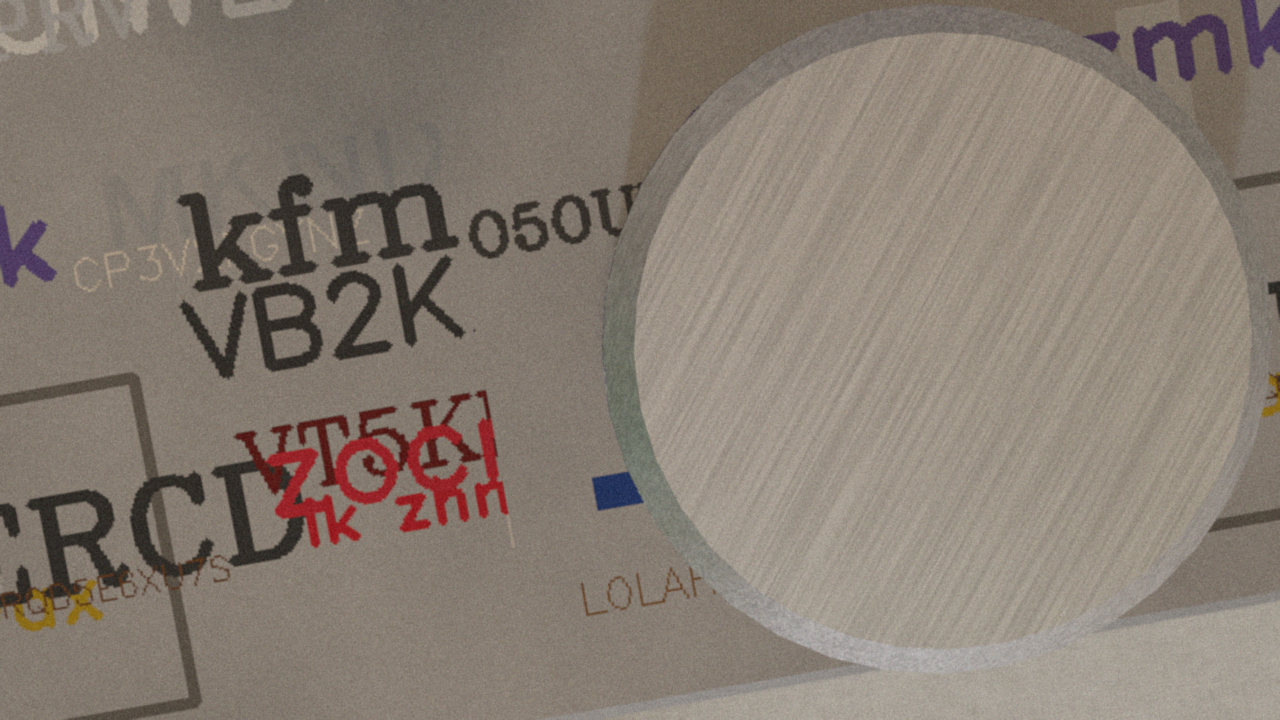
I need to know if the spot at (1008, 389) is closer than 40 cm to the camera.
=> Yes.
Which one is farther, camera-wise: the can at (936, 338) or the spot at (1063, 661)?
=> The spot at (1063, 661).
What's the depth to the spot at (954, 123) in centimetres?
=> Around 21.3 cm.
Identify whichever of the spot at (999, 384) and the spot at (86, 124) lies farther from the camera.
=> The spot at (86, 124).
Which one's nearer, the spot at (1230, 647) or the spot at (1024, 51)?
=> The spot at (1024, 51).
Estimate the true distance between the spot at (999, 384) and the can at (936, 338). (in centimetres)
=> Around 1.0 cm.
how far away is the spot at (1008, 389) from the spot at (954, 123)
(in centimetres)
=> Around 3.4 cm.
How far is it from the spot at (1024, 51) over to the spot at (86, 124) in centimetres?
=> Around 13.2 cm.
